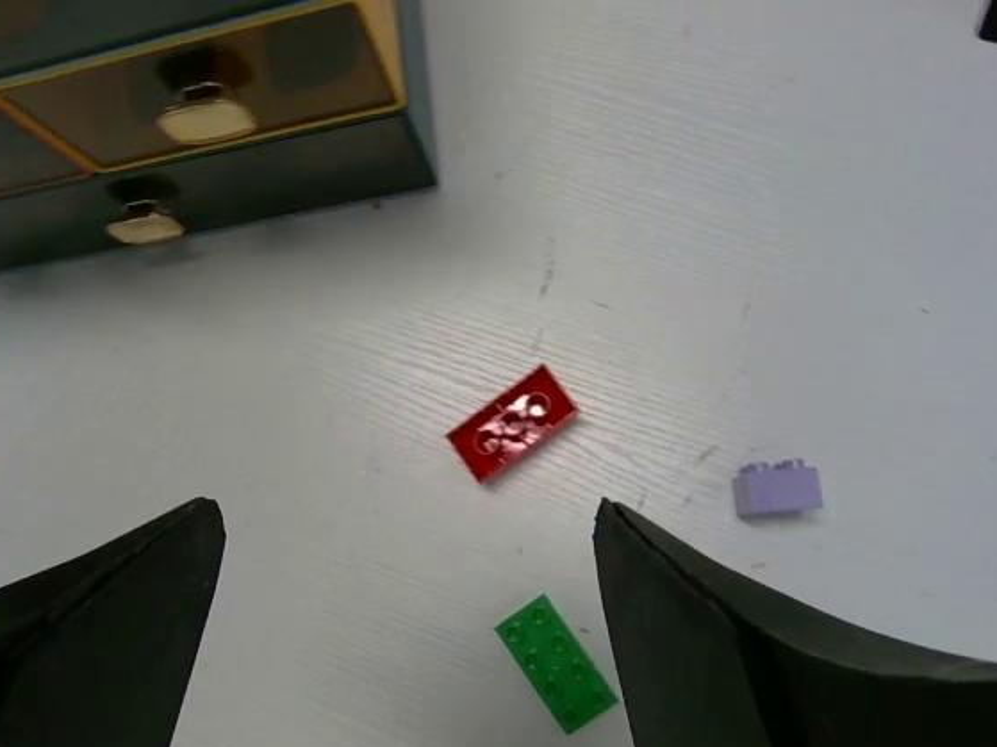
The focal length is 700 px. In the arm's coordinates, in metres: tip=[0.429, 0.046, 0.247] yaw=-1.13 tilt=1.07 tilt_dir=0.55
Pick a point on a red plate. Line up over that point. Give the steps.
Red plate: pixel (509, 426)
Where the gripper would land: (510, 543)
Error right in the picture ≈ 0.001 m
Error up in the picture ≈ 0.059 m
Picture right, in the arm's axes = (cos(yaw), sin(yaw)) = (cos(-1.13), sin(-1.13)) = (0.427, -0.904)
Picture up, in the arm's axes = (-sin(yaw), cos(yaw)) = (0.904, 0.427)
Move = error right × picture right + error up × picture up = 0.001 × (0.427, -0.904) + 0.059 × (0.904, 0.427) = (0.054, 0.024) m
New position = tip + move = (0.429, 0.046) + (0.054, 0.024) = (0.483, 0.070) m
Length of the move = √(0.054² + 0.024²) = 0.059 m
Lined up before the move (within 0.02 m)? 0.059 ≥ 0.02, so no
